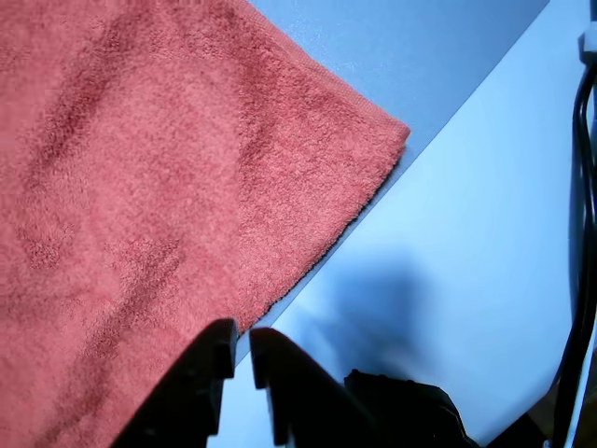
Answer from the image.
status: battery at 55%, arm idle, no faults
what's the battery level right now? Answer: 55%
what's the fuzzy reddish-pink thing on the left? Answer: a towel or blanket
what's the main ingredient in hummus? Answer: chickpeas
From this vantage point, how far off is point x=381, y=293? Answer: Roughly 0.21 m.
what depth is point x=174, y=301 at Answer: Roughly 0.22 m.
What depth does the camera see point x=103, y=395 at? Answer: Roughly 0.23 m.
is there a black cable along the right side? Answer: yes, there is
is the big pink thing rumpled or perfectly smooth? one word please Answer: rumpled
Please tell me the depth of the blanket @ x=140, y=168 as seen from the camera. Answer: Roughly 0.22 m.
